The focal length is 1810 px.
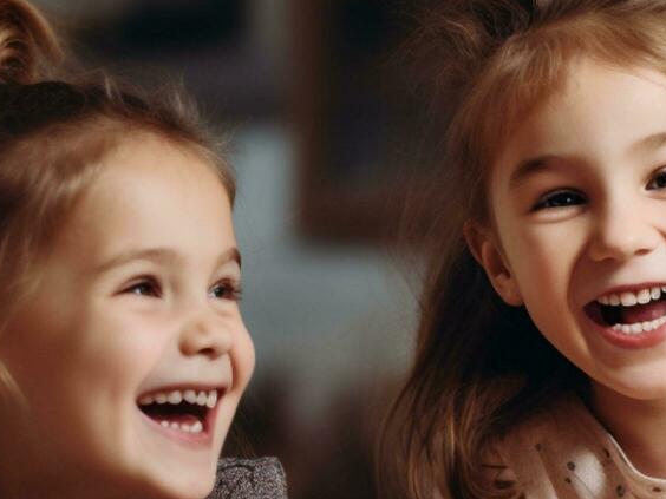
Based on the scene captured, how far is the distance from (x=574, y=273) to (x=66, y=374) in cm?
32

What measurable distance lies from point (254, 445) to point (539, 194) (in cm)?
37

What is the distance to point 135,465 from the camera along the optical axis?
1.07 metres

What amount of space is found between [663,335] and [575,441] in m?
0.19

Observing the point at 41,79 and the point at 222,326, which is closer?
the point at 222,326

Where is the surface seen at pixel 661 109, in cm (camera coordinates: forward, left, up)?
(116, -21, 9)

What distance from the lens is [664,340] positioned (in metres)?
1.14

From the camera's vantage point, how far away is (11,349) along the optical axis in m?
1.11

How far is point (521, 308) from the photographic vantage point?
4.43 feet

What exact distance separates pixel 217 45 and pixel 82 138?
317 cm

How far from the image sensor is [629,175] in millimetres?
1138

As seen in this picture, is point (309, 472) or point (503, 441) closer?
point (503, 441)

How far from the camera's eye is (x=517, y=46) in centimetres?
124

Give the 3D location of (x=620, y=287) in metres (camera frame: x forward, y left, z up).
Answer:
(1.12, -0.18, -0.02)

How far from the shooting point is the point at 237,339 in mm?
1098

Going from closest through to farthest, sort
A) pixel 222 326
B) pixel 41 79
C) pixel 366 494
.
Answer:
pixel 222 326
pixel 41 79
pixel 366 494

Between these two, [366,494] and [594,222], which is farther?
[366,494]

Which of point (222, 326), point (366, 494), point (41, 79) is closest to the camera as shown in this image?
point (222, 326)

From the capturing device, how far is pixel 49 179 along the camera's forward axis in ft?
3.73

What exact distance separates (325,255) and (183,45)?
0.60 metres

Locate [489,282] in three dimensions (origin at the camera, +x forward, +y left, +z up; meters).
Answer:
(1.35, -0.12, -0.02)

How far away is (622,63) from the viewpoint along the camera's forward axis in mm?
1176

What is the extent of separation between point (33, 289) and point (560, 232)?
0.33 meters
